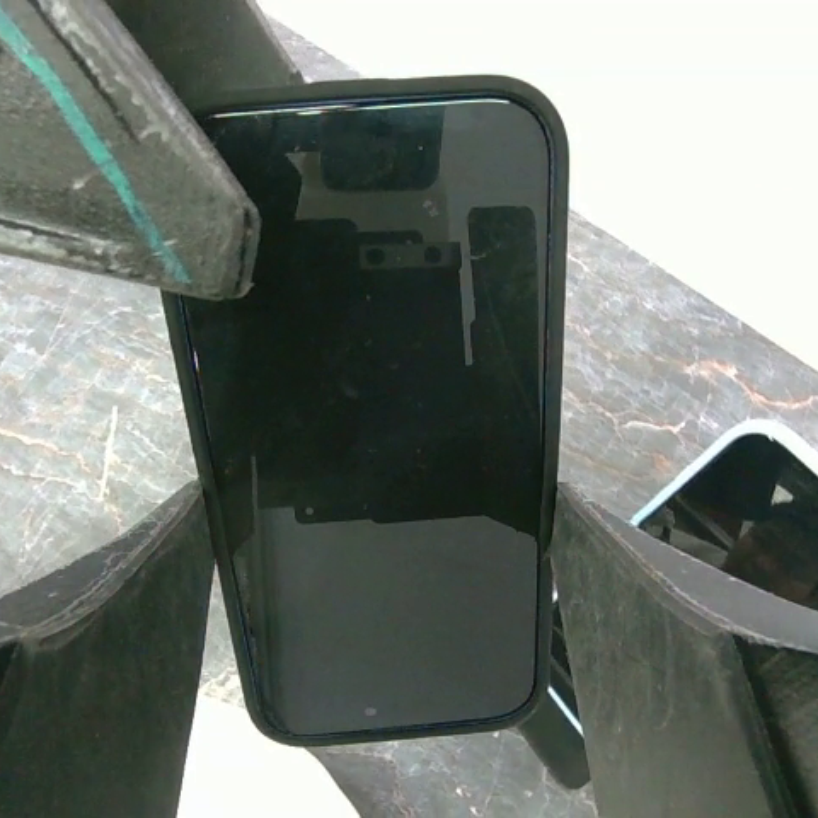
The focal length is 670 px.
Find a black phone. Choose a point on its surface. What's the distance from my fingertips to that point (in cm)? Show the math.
Where the fingertips would meet: at (388, 503), depth ≈ 14.9 cm
Black phone: at (372, 399), depth ≈ 13.0 cm
Ahead = object depth − fingertip depth = 13.0 − 14.9 = -1.9 cm
Right of the fingertips ≈ -0.3 cm
Down from the fingertips ≈ -2.3 cm
Straight-line distance = √(ahead² + right² + down²) = √((-1.9)² + (-0.3)² + (-2.3)²) = 3.0 cm
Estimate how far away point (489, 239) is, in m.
0.121
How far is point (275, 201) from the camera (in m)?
0.115
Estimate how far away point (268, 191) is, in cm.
11.4
